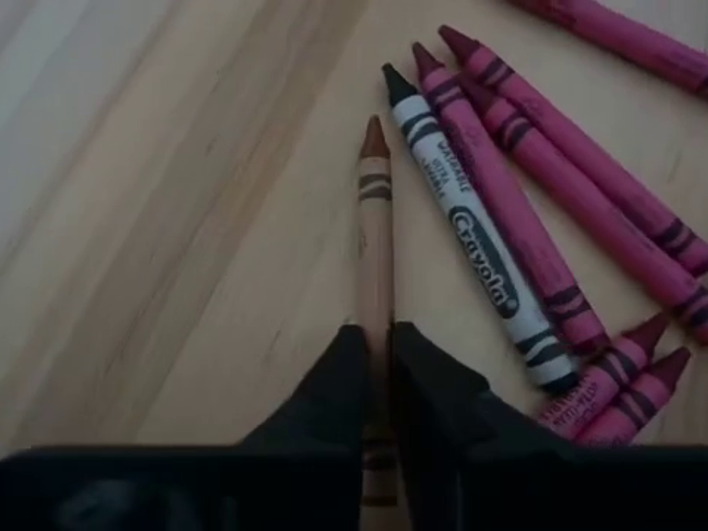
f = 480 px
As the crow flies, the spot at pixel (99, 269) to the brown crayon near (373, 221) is 6.5 centimetres.
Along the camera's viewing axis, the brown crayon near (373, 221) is 11.3 centimetres out.
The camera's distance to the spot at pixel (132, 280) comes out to 10.9 centimetres.
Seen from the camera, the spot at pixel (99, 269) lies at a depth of 11.0 centimetres.
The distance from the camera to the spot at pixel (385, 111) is 12.5 centimetres.
